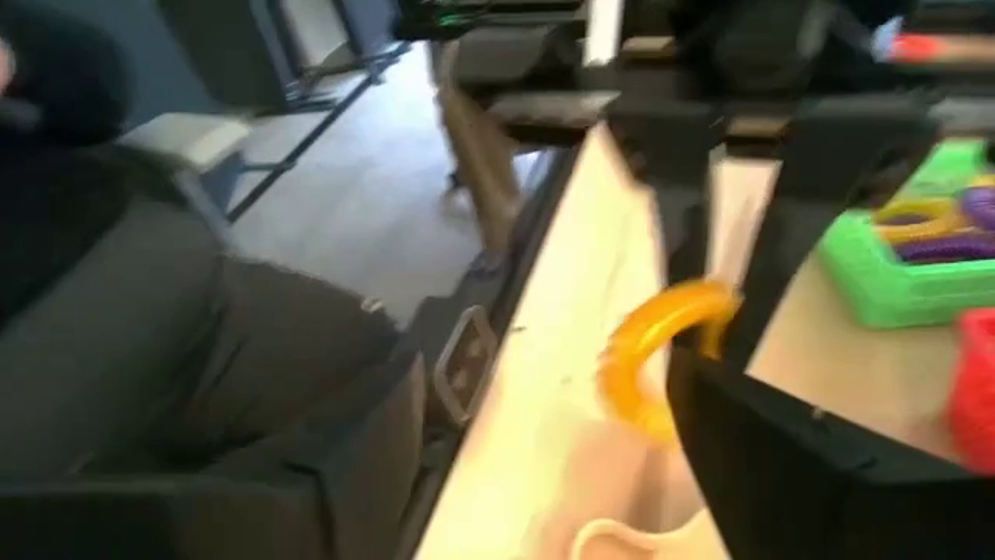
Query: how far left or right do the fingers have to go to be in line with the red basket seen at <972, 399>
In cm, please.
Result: 16.7 cm right
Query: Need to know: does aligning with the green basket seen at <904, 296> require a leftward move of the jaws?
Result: no
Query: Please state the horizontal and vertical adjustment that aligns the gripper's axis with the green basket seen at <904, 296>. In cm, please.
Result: 16.9 cm right, 3.1 cm down
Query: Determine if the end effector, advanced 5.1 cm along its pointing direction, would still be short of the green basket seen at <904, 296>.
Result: yes
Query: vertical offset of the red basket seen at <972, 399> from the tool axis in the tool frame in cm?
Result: 5.4 cm down
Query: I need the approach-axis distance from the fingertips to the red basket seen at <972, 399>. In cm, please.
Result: roughly 6.7 cm
